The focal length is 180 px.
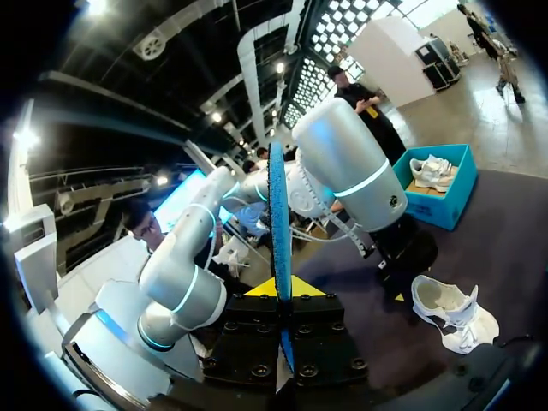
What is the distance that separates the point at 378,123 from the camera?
1.433 meters

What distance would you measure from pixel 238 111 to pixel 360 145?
24.544 ft

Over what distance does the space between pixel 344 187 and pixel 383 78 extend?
6288mm

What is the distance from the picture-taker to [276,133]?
693.5cm

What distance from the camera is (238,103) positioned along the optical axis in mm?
5626

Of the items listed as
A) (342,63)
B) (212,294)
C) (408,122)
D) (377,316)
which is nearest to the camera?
(212,294)

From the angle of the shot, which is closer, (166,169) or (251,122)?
(166,169)

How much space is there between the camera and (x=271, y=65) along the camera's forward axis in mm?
4642

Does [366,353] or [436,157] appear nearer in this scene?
[366,353]

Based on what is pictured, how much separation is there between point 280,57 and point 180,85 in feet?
11.262

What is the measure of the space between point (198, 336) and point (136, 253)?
1.747 meters

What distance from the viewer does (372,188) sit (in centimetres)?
20.6

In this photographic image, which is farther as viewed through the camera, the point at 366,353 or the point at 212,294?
the point at 366,353

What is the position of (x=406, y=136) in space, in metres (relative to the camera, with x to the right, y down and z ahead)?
(2.467, -1.522, 2.880)

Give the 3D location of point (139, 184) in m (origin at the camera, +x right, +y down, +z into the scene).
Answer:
(-5.080, -0.899, 4.648)

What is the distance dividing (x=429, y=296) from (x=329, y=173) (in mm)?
413

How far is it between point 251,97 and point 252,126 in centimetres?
173.2

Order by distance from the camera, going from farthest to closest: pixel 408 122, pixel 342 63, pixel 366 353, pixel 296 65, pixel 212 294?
1. pixel 296 65
2. pixel 342 63
3. pixel 408 122
4. pixel 366 353
5. pixel 212 294

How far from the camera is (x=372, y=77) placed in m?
4.185

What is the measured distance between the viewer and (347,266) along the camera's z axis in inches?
27.94

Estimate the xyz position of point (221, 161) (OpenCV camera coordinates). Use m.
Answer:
(-2.740, -2.075, 7.076)

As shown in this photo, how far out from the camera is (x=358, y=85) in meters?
1.356

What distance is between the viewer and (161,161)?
508.4cm
